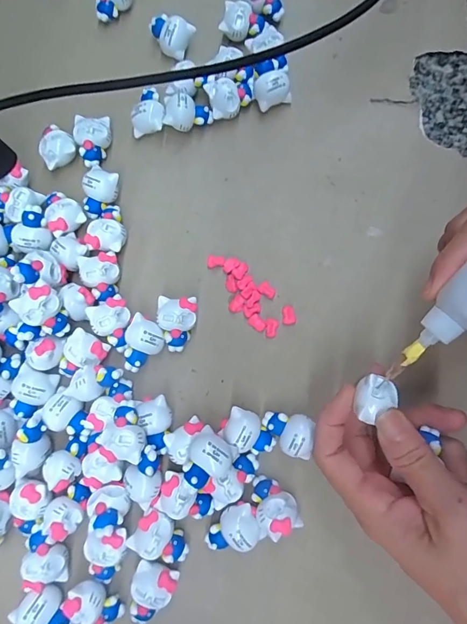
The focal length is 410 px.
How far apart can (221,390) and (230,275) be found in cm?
7.7

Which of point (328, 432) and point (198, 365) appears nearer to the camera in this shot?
point (328, 432)

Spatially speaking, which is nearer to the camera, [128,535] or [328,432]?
[328,432]

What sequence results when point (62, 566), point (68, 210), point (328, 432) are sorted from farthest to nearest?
point (68, 210) > point (62, 566) > point (328, 432)

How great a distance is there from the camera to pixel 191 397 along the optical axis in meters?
0.27

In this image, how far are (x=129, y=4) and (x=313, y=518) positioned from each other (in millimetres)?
396

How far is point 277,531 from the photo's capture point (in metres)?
0.23

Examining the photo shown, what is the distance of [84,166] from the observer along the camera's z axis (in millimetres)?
300

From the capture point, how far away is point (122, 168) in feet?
0.99

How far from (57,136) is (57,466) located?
0.729 ft

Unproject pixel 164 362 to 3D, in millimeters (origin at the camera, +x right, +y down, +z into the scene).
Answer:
(-46, 34, 277)

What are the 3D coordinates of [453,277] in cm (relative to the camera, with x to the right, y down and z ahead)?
(10.2, -1.6, 19.2)

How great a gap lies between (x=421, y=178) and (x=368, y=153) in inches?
1.60

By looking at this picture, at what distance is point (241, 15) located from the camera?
0.30m

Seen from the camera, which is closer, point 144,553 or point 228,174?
point 144,553

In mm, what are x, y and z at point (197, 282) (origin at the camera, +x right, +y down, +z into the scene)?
(-25, -20, 285)

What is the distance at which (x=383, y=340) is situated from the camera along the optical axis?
0.877ft

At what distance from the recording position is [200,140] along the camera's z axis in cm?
30.5

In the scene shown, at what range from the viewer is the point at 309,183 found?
0.29 meters

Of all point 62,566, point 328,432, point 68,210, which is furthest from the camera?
point 68,210

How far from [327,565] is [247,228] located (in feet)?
0.72

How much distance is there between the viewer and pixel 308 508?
0.26 metres

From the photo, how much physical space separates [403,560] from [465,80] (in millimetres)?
319
